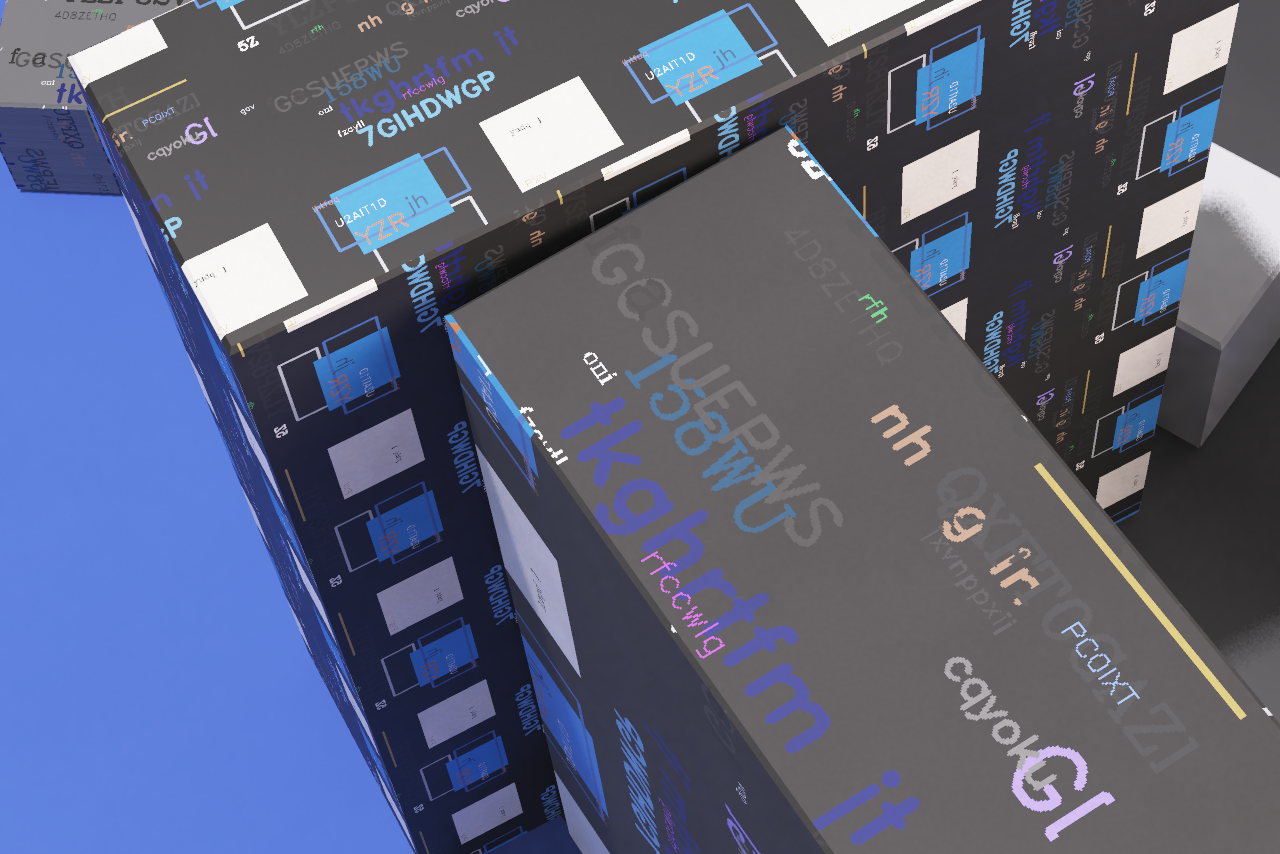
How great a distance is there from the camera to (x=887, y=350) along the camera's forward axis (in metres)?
0.390

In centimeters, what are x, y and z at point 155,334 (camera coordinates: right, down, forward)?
(-11.2, -2.1, 64.6)

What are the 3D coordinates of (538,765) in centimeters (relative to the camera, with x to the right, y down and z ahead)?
(-2.0, 6.7, 55.4)

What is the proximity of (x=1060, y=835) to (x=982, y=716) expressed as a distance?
1.9 cm

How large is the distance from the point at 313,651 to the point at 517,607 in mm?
108

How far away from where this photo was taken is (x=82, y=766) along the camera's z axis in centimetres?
59.4

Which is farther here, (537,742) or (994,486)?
(537,742)

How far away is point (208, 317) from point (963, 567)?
0.111 m

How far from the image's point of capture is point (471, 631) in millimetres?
493

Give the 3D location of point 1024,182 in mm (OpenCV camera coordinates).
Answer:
(64, -41, 463)

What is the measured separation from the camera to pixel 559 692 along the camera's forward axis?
48.8cm

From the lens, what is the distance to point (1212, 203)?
59.2cm

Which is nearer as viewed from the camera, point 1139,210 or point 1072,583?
point 1072,583

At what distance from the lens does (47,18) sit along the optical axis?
2.125 ft

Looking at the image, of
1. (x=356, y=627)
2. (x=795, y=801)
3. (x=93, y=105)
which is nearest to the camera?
(x=795, y=801)

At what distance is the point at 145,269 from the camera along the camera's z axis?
0.655m

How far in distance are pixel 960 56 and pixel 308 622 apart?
0.614 feet

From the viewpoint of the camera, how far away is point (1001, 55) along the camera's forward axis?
0.427 meters

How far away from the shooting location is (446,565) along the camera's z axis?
1.538 feet

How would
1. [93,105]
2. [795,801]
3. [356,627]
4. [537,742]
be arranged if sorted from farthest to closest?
[537,742] → [356,627] → [93,105] → [795,801]

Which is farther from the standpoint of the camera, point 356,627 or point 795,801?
point 356,627

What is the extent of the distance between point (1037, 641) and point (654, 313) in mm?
73

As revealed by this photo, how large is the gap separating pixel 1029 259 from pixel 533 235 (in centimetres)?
11.8
